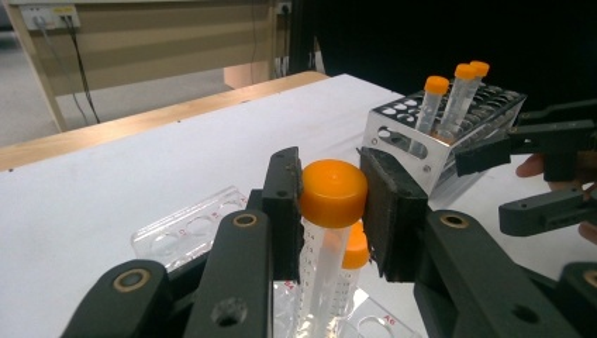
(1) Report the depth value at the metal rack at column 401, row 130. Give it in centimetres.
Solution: 33.8 centimetres
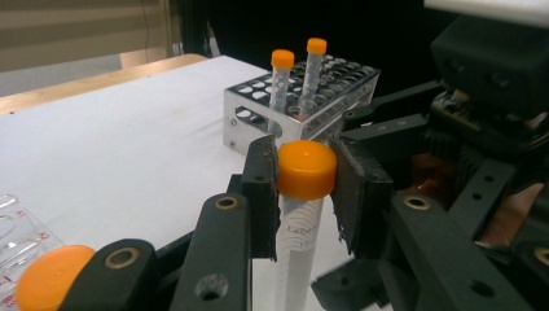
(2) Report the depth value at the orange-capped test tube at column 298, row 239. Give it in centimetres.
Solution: 10.8 centimetres
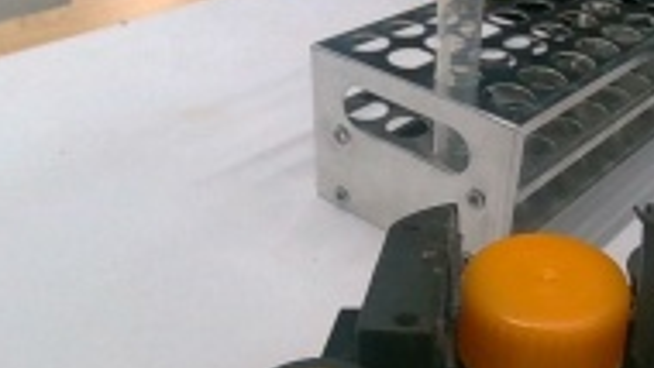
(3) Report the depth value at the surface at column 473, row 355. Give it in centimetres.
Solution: 9.0 centimetres
